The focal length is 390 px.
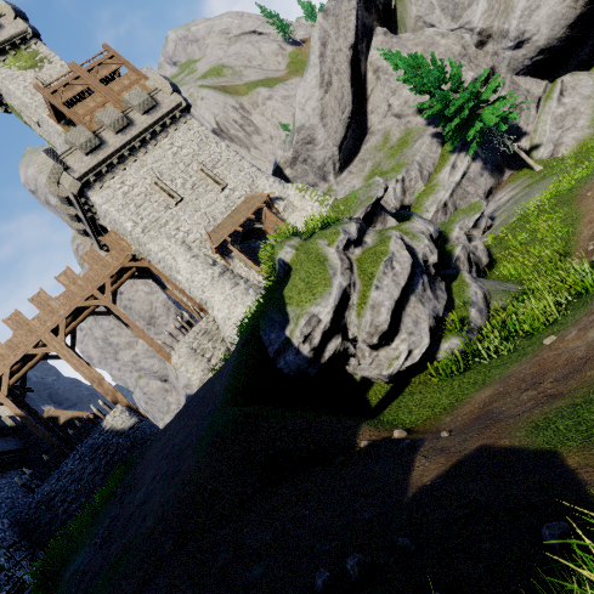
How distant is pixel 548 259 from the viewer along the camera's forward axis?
52.1 feet

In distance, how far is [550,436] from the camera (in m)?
5.53

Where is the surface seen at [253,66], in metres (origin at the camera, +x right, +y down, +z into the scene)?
(-7.14, -37.52, 60.11)

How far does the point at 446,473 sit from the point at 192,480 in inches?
233

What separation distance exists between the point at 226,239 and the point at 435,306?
17.0 metres

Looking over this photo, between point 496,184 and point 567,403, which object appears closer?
point 567,403

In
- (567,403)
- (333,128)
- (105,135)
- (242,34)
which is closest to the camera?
(567,403)

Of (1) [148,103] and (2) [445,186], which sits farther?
(2) [445,186]

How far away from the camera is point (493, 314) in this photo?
12747 mm

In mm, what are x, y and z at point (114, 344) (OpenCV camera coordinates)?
(-31109, 7866, 64756)

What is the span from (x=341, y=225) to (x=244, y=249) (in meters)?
22.2

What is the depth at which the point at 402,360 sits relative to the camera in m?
11.0

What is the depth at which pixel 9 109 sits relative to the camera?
105 ft

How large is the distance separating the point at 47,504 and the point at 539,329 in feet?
81.1

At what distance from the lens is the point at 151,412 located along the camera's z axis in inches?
2953

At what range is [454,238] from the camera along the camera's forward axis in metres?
18.5

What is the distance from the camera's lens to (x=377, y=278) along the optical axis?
1098cm

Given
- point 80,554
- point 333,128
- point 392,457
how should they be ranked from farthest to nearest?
point 333,128 → point 80,554 → point 392,457

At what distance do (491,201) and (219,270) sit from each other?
20.7m

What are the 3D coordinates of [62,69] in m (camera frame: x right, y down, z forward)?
(-19.36, -18.80, 29.54)

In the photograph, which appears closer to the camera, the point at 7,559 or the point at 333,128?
the point at 7,559

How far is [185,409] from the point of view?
1875 centimetres

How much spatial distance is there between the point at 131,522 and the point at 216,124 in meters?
55.1
